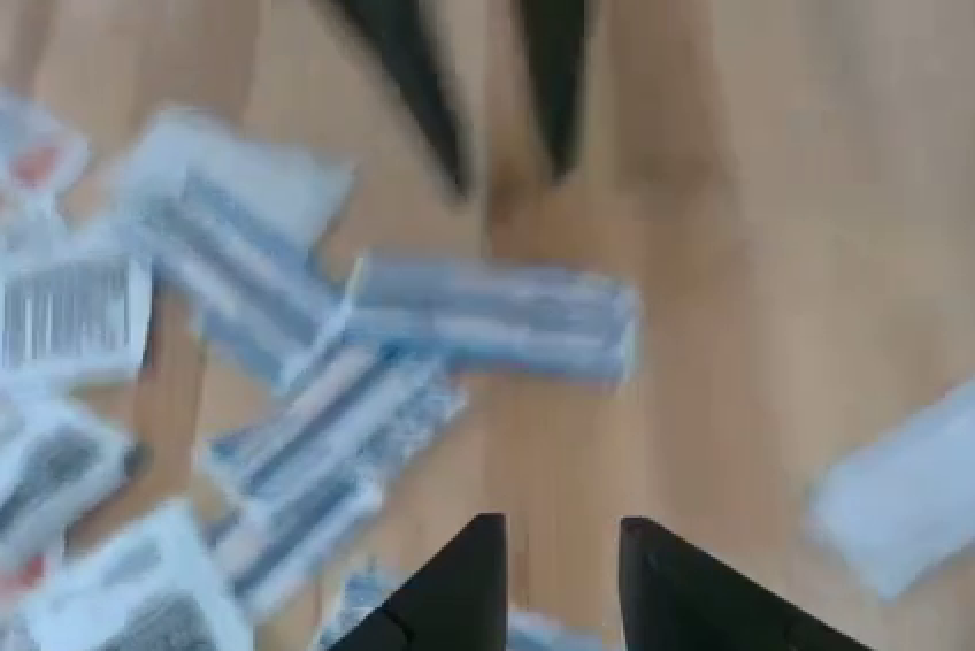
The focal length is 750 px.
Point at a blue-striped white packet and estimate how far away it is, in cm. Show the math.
Position in the image: (546, 320)
Edges: (345, 300), (638, 330)
Size in pixels = √((638 - 345)² + (330 - 300)²) = 295 px
Physical size ≈ 9.0 cm
Distance from the camera = focal length × physical size / size in pixels = 750 × 9.0 / 295 = 22.9 cm
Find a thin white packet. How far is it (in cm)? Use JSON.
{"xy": [141, 631], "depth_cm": 19.7}
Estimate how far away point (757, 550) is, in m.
0.193
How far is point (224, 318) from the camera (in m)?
0.234
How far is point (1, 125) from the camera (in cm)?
27.9
